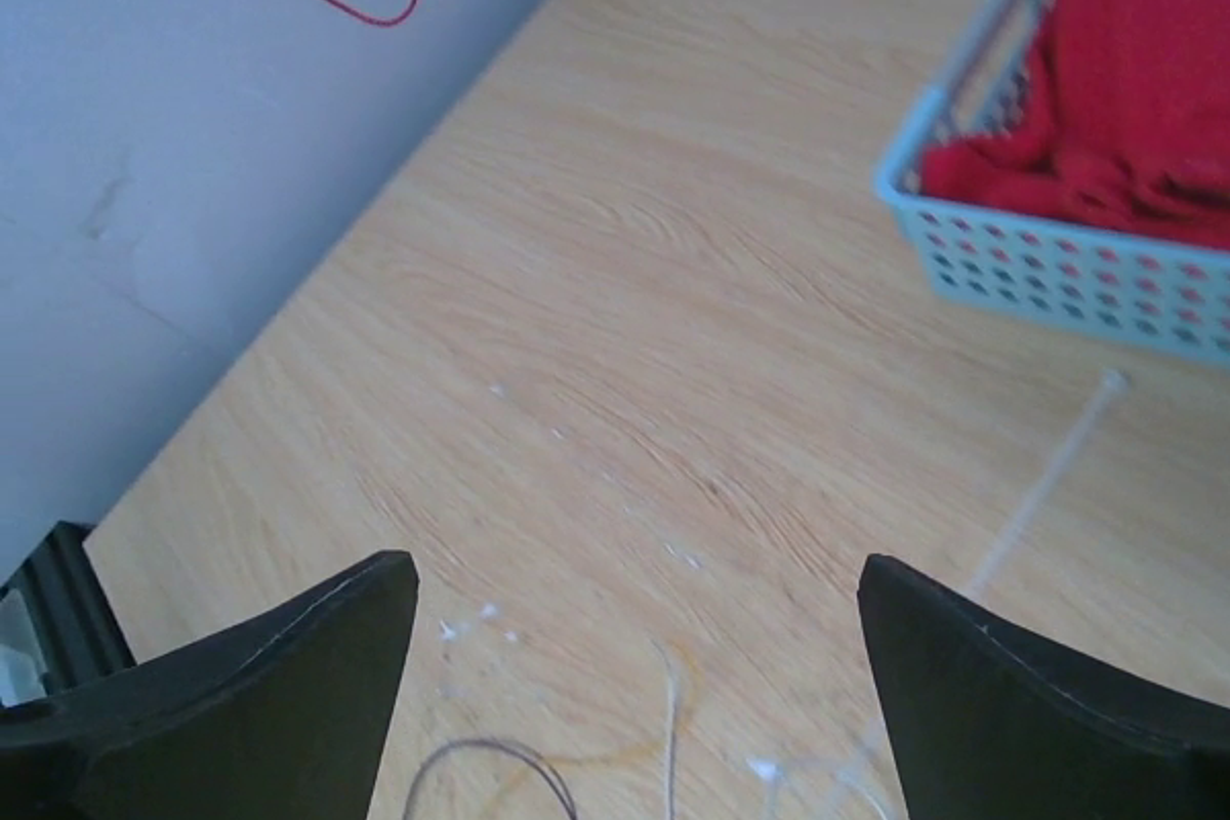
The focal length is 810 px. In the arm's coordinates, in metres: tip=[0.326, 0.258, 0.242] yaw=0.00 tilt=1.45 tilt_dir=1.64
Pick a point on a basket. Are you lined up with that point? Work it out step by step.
Basket: at (1226, 308)
Where the gripper would land, going straight down: (909, 786)
Error right in the picture ≈ 0.152 m
Error up in the picture ≈ 0.143 m
Picture right, in the arm's axes = (cos(yaw), sin(yaw)) = (cos(0.00), sin(0.00)) = (1.000, 0.000)
Picture up, in the arm's axes = (-sin(yaw), cos(yaw)) = (0.000, 1.000)
Move = error right × picture right + error up × picture up = 0.152 × (1.000, 0.000) + 0.143 × (0.000, 1.000) = (0.152, 0.143) m
Target = tip + move = (0.326, 0.258) + (0.152, 0.143) = (0.478, 0.401) m
Distance to move = √(0.152² + 0.143²) = 0.209 m
Lined up (within 0.02 m)? 0.209 ≥ 0.02, so no
